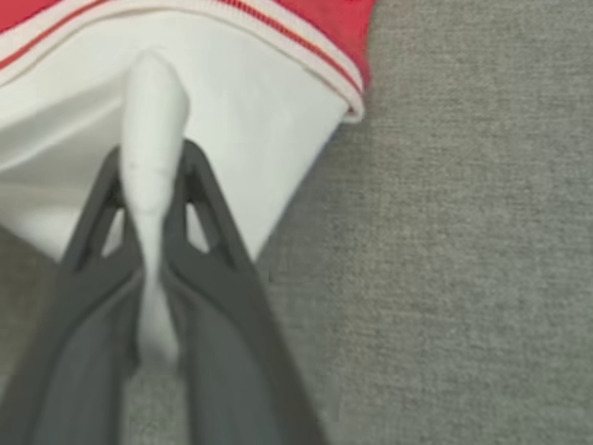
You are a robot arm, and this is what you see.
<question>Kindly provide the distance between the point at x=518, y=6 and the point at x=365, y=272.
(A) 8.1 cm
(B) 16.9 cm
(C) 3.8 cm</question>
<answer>(A) 8.1 cm</answer>
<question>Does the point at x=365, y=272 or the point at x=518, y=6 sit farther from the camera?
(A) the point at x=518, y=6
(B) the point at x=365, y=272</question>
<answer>(A) the point at x=518, y=6</answer>
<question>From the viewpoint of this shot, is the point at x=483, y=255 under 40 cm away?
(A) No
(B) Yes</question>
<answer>(B) Yes</answer>
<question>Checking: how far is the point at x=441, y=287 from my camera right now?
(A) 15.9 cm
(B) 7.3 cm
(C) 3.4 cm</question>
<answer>(A) 15.9 cm</answer>
